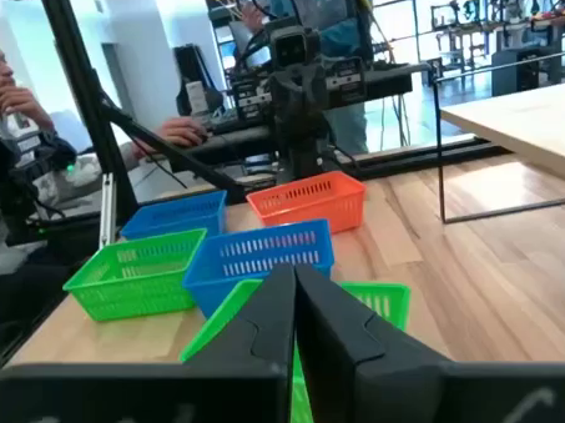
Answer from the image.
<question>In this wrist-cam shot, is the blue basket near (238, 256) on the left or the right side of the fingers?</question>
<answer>Left</answer>
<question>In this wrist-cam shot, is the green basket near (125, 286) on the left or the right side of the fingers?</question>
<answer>Left</answer>
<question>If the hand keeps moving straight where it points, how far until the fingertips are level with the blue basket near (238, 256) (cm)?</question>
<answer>33.7 centimetres</answer>
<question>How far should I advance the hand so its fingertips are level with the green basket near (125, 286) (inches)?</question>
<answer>11.4 inches</answer>
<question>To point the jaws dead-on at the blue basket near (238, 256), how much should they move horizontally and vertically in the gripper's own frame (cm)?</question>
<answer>3.9 centimetres left, then 16.8 centimetres down</answer>
